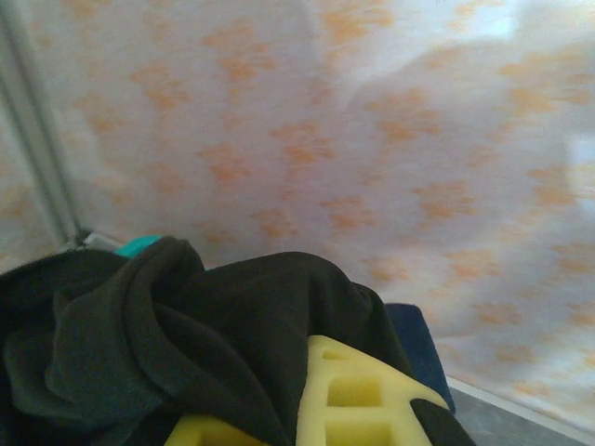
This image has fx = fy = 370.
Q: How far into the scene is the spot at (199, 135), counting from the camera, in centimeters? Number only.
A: 37
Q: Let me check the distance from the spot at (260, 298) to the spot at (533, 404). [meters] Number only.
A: 0.64
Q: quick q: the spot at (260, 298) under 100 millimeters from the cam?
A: Yes.
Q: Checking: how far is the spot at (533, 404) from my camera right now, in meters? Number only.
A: 0.54
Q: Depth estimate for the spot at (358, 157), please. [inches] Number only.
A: 13
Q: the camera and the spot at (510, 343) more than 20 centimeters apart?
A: Yes.
